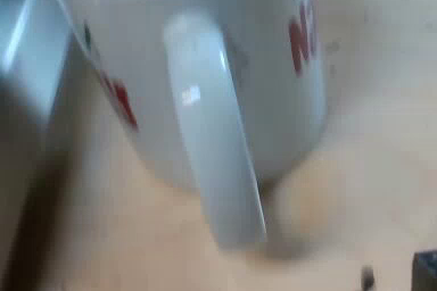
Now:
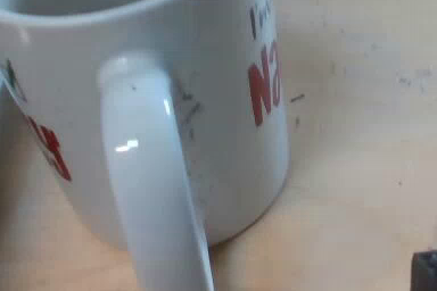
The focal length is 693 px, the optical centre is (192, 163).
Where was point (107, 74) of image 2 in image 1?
[170, 32]
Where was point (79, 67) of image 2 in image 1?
[145, 31]
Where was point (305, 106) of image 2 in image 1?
[340, 54]
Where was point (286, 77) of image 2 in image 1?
[323, 32]
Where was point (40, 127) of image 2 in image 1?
[111, 82]
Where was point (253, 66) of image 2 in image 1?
[292, 20]
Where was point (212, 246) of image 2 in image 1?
[261, 184]
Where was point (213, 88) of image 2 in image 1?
[259, 44]
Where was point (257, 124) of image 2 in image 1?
[297, 74]
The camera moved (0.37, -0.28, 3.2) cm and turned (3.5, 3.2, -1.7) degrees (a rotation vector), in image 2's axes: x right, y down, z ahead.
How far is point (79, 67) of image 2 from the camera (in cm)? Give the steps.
In image 1: (145, 31)
Lens distortion: small
Without the rotation = (145, 31) rotated by (-3.5, -3.2, 1.7) degrees = (110, 72)
Parallax in x = 110 − 79 = 31 px
Pixels from centre = 110 − 192 = -82 px
Depth = (focal length × move right − pixels from centre × move ahead) ÷ parallax = (693 × 0.37 − (-82) × 3.2) ÷ 31 = (256.41 − (-262.4)) ÷ 31 = 518.81 ÷ 31 = 16.7 cm
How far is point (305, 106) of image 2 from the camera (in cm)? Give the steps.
In image 1: (340, 54)
Lens distortion: small
Without the rotation = (340, 54) rotated by (-3.5, -3.2, 1.7) degrees = (301, 102)
Parallax in x = 301 − 305 = -4 px, too small to triangulate
Depth by eye ≈ 26.4 cm
